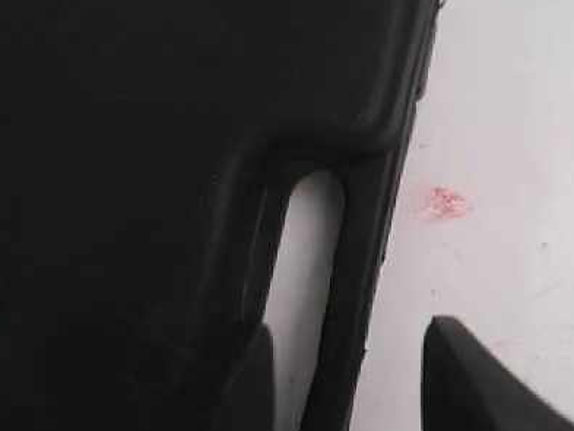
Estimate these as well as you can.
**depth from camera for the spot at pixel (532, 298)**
0.240 m

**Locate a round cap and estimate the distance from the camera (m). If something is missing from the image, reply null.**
null

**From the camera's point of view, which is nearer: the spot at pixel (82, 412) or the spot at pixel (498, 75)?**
the spot at pixel (82, 412)

